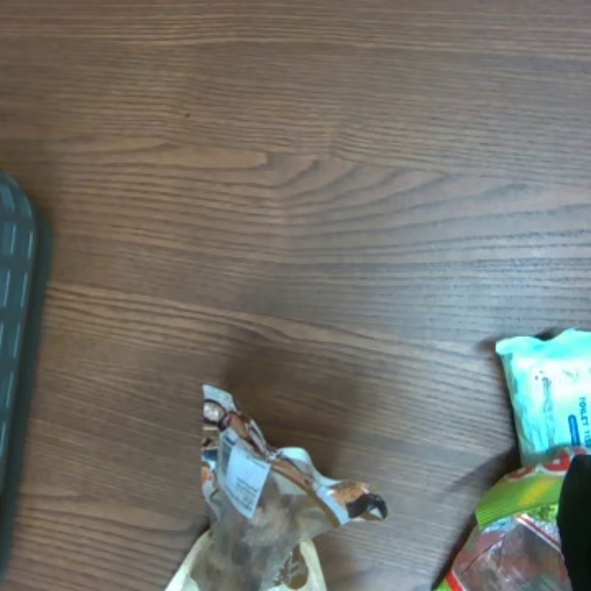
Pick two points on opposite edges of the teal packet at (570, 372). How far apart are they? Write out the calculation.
True size ~ 7.1 cm
Endpoints: (566, 331), (578, 445)
Apparent size = sqrt((578 - 566)**2 + (445 - 331)**2) = 115 px
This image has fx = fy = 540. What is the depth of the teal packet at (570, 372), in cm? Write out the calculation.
Depth = focal length * true size / apparent size = 540 * 7.1 / 115 = 33.3 cm
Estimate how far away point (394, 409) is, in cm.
37.6
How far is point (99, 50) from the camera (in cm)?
43.3
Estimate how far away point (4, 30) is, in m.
0.450
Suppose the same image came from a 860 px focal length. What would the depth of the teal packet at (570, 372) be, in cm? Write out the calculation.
Depth = focal length * true size / apparent size = 860 * 7.1 / 115 = 53.1 cm
